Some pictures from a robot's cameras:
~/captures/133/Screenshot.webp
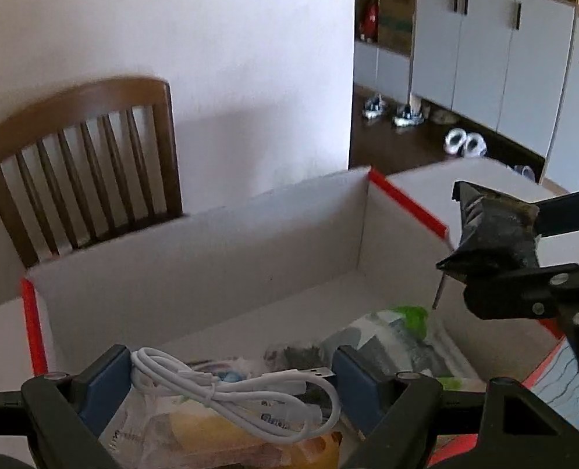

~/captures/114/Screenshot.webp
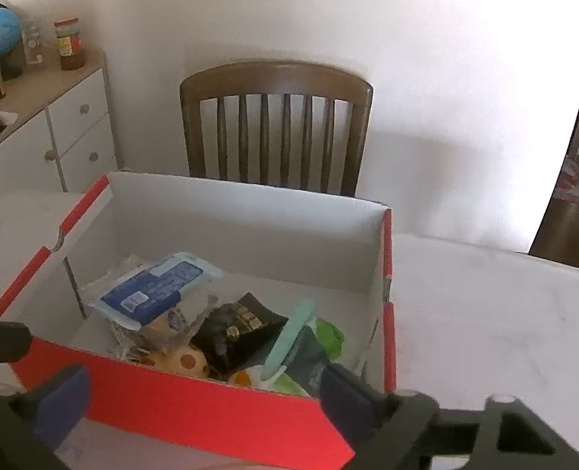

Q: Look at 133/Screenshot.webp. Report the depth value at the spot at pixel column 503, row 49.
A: 192.8 centimetres from the camera.
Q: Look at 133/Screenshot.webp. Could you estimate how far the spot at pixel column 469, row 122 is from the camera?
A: Somewhere near 243.6 centimetres.
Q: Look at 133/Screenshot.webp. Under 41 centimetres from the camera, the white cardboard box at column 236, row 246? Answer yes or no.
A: yes
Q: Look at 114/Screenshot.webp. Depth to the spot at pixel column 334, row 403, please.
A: Maybe 11.6 centimetres.
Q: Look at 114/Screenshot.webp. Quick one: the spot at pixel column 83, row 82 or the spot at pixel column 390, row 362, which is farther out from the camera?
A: I think the spot at pixel column 83, row 82.
